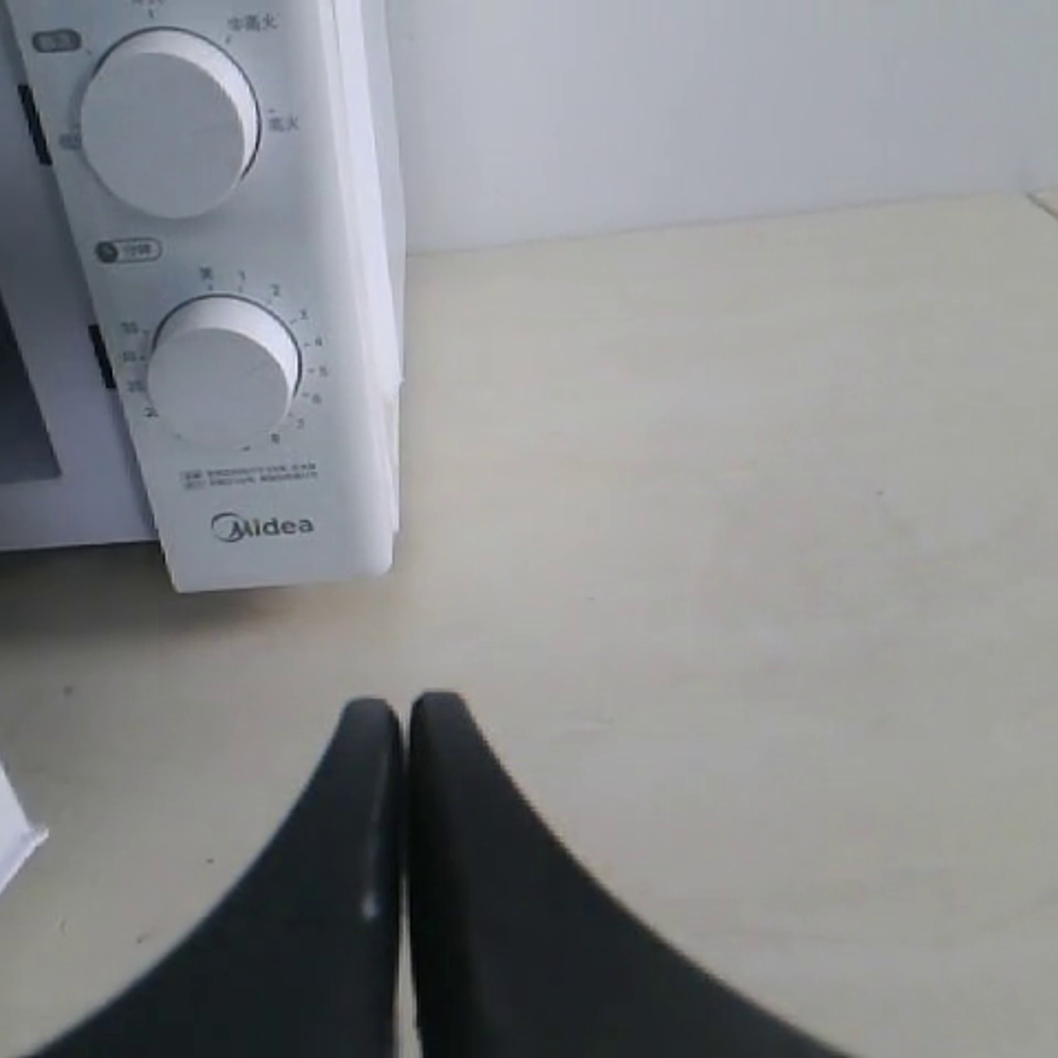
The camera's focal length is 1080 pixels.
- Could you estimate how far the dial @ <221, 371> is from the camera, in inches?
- 12.6 inches from the camera.
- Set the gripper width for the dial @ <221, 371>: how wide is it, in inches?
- roughly 1.7 inches
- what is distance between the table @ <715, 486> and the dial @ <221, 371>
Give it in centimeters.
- Around 21.9 centimeters.
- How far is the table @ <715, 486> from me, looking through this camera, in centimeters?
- Estimated at 44.0 centimeters.
